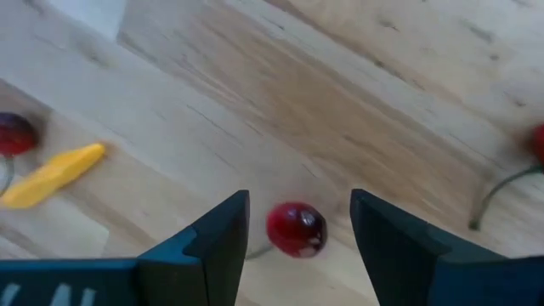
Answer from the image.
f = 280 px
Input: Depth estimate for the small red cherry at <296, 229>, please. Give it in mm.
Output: 108
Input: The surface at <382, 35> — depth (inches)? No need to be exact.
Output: 4
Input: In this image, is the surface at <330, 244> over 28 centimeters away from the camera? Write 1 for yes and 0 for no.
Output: 0
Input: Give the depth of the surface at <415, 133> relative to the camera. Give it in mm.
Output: 101
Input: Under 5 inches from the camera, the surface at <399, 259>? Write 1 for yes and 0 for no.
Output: 1
